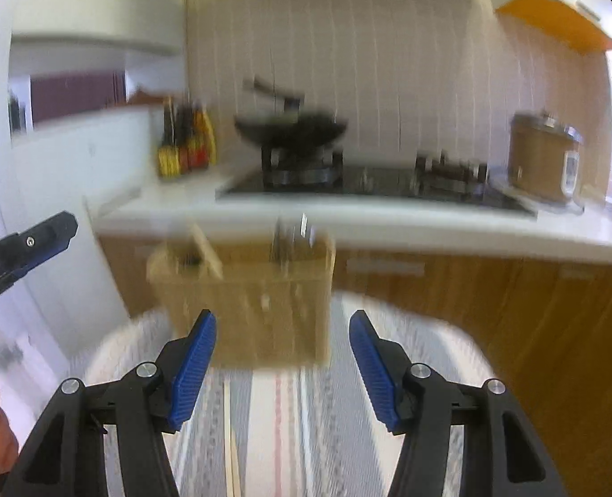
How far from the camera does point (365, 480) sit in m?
0.179

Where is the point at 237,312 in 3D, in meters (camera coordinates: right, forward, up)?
(-0.065, 0.255, -0.062)

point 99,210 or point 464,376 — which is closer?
point 464,376

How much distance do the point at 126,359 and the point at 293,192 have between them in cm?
44.9

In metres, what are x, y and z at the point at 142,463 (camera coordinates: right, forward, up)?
(-0.034, 0.038, -0.047)

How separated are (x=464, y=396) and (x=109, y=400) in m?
0.107

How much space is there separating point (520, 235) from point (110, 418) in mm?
568

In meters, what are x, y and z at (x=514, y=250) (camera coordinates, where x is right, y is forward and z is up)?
(0.391, 0.406, -0.003)

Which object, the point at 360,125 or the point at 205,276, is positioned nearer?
the point at 205,276

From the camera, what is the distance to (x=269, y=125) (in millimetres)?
571

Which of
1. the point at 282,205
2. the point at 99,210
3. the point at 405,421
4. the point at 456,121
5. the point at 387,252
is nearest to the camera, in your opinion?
the point at 405,421

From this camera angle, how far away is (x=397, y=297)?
50.3 cm

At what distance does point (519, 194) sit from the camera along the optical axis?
598 millimetres

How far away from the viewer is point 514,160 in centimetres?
64.6

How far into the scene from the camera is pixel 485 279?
0.460 meters

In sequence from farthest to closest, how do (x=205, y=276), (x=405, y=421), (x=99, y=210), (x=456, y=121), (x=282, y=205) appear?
(x=456, y=121) → (x=99, y=210) → (x=282, y=205) → (x=205, y=276) → (x=405, y=421)

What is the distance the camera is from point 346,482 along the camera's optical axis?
7.03 inches

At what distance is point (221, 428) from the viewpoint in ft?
0.762

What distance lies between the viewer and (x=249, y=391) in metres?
0.278

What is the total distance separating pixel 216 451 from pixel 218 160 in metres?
1.030

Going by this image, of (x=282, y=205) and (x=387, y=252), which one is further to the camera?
(x=282, y=205)

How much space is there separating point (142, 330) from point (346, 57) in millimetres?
989

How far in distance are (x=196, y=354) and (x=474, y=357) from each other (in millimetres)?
345
